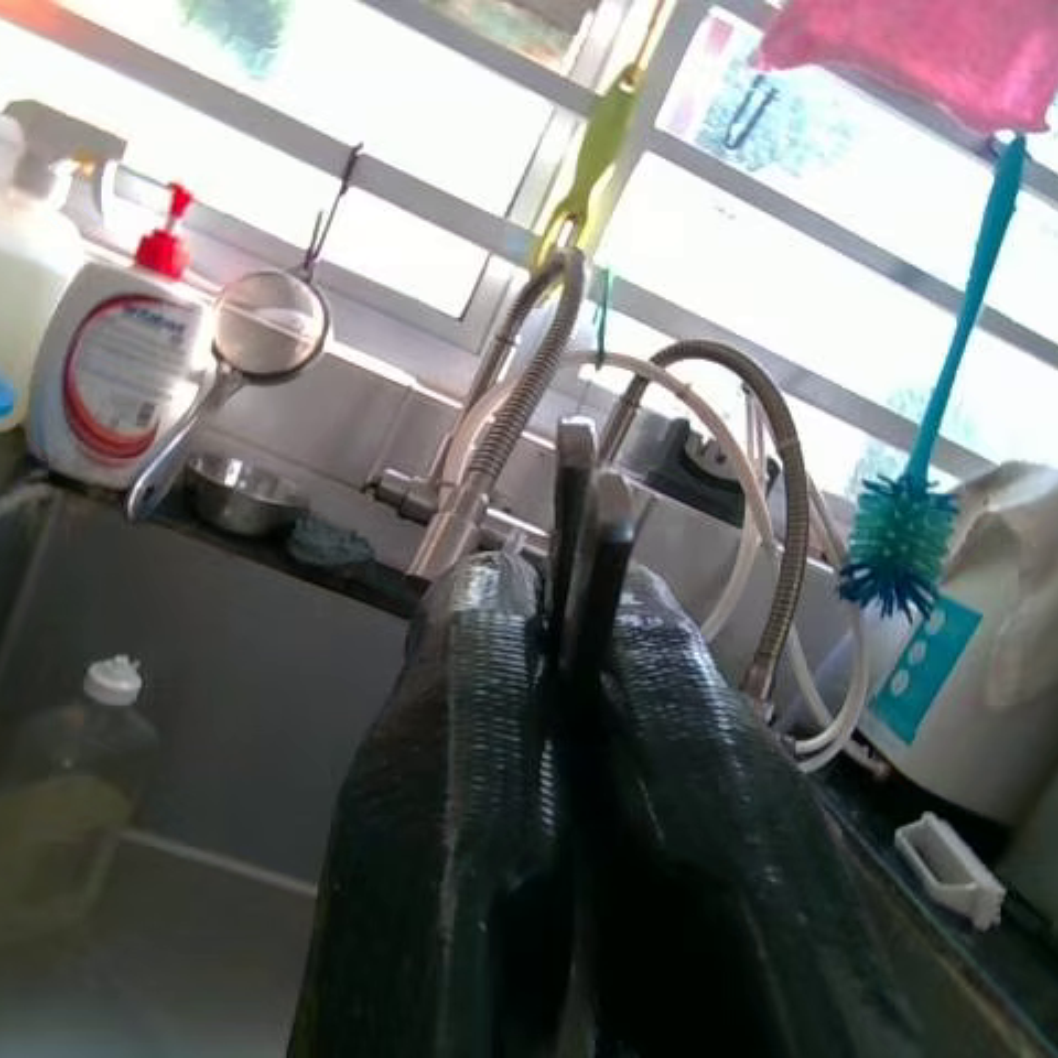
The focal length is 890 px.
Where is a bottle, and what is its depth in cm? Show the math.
Location: (67, 792)
Edges: (4, 942), (121, 658)
Apparent size = √((121 - 4)² + (942 - 658)²) = 307 px
True size ≈ 17.0 cm
Distance from the camera = focal length · true size / apparent size = 890 · 17.0 / 307 = 49.3 cm
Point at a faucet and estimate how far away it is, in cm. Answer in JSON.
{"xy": [450, 505], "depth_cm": 38.7}
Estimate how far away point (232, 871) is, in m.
0.611
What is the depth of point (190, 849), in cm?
60.7
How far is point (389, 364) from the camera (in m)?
0.675
